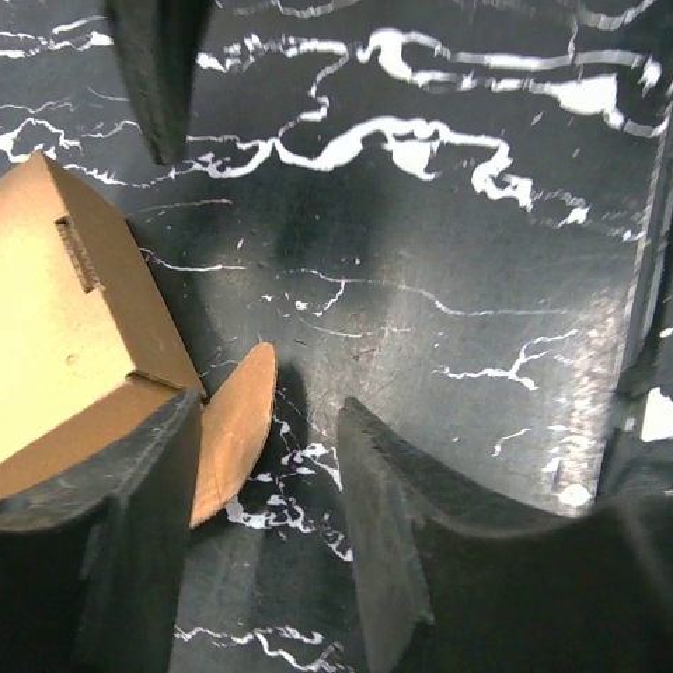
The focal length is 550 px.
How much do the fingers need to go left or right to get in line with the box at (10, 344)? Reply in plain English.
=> About 79 mm to the left, I think.
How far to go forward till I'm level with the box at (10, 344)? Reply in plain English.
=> Looks like 25 mm.
